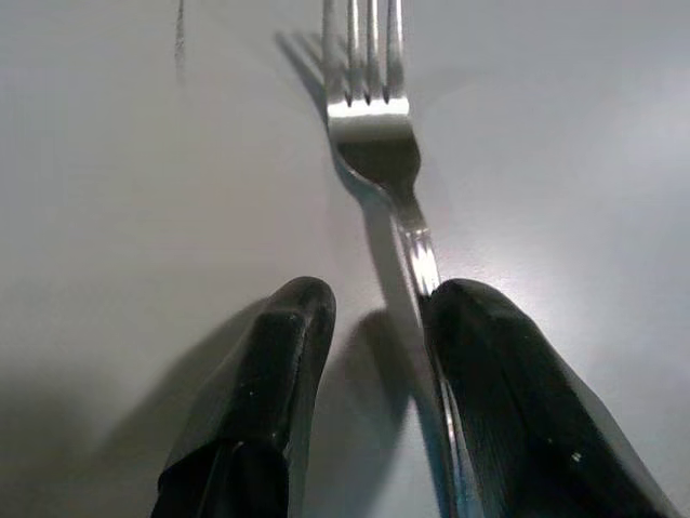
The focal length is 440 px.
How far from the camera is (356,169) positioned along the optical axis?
13.1cm

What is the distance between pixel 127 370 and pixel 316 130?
89 mm

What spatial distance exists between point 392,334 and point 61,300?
86 mm

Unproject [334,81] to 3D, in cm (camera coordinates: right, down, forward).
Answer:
(-0.3, -5.8, 14.3)

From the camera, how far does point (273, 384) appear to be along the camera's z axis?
0.063 metres

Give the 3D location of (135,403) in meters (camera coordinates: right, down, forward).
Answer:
(-0.052, 0.036, 0.108)

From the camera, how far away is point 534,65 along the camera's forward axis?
6.49 inches

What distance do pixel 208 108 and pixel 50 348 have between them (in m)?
0.083

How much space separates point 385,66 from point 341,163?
0.132ft

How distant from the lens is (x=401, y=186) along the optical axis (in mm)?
130

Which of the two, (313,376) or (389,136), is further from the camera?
(389,136)

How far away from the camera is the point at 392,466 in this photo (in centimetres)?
10.5

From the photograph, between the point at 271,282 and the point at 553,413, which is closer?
the point at 553,413

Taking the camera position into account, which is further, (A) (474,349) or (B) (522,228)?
(B) (522,228)

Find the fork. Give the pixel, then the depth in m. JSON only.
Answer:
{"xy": [372, 140], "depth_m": 0.135}

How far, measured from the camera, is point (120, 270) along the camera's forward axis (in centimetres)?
11.7

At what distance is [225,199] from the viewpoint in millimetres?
130

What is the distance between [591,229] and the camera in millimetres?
139
